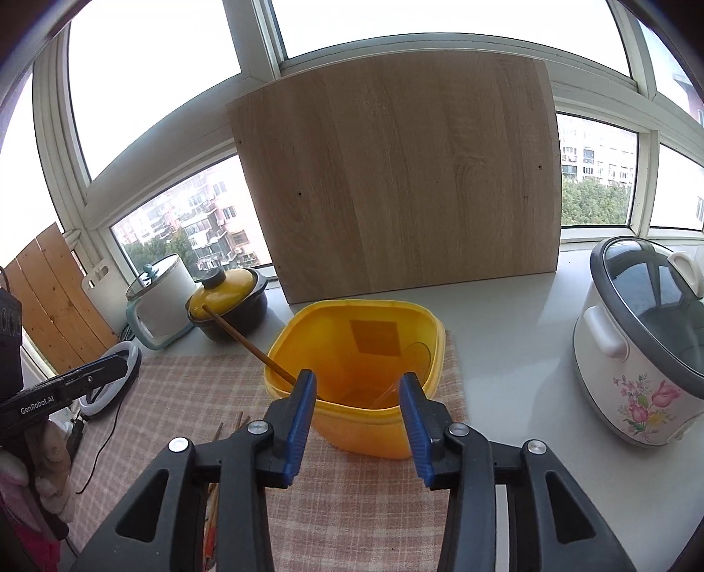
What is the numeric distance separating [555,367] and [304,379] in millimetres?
350

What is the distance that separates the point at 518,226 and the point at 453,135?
0.19 m

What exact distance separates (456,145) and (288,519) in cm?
54.6

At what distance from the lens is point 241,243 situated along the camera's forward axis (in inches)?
24.19

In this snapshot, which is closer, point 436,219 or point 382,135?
point 382,135

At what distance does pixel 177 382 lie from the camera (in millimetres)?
426

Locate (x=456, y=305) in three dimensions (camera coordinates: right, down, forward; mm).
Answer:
(170, -1, 431)

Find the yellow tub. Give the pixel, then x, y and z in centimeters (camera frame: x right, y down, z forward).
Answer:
(365,352), at (1.3, 5.2, 30.1)

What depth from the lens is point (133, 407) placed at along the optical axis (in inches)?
15.30

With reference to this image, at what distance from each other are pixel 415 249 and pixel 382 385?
0.24 meters

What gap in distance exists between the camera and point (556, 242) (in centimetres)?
39.7

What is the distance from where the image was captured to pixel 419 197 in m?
0.40

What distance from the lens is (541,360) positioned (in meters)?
0.30

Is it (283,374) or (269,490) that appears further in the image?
(269,490)

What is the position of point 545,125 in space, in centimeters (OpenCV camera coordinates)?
(31.7, -29.9, 28.7)

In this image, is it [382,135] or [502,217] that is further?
[502,217]

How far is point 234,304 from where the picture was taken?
1.460 ft

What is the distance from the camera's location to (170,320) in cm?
50.7
